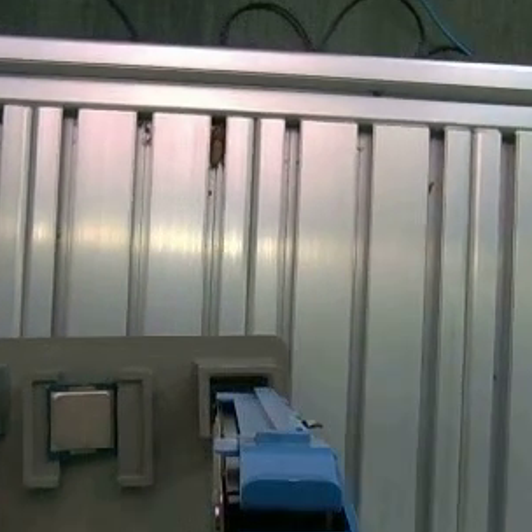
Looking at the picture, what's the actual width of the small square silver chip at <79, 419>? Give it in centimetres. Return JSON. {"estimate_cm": 3.2}
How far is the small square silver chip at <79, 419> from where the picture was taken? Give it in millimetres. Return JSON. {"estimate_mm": 350}
